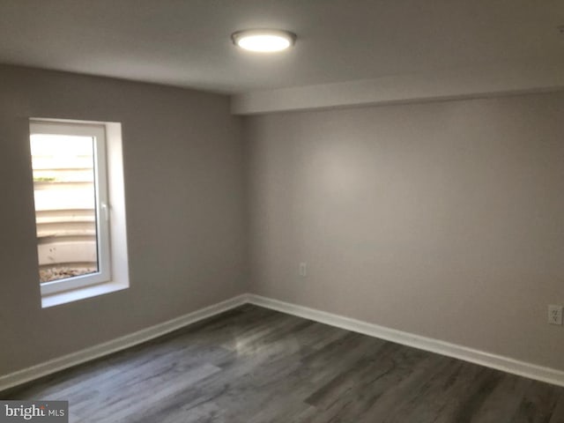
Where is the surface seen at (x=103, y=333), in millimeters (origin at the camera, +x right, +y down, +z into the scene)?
(-1351, 924, 3590)

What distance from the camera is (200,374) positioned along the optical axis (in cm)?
325

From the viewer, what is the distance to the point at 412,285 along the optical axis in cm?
369

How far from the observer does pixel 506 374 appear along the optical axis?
3.22m

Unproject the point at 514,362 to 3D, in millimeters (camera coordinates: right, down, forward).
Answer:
(1590, 1035, 3248)

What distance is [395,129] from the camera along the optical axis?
3.66 metres

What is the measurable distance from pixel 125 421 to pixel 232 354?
1017 millimetres

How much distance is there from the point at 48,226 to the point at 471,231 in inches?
120

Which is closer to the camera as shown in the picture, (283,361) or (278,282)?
(283,361)

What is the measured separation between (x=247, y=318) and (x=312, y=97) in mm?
2044

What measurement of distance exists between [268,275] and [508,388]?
2318mm

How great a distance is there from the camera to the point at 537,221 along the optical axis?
122 inches

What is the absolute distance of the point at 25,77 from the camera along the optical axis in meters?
3.05

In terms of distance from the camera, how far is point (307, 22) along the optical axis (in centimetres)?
204

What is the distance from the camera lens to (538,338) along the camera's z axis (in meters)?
3.16

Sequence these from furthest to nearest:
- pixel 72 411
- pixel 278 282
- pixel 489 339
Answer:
pixel 278 282 → pixel 489 339 → pixel 72 411

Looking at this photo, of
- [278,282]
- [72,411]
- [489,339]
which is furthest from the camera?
[278,282]

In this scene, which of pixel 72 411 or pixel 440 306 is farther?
pixel 440 306

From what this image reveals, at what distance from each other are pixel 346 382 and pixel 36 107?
8.95 ft

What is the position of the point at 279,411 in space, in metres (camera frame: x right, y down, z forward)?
(-0.01, 1.17, 2.78)

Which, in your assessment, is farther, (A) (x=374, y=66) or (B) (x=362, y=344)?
(B) (x=362, y=344)

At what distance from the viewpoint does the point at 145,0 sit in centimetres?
175

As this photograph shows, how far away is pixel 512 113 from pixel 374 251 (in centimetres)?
145
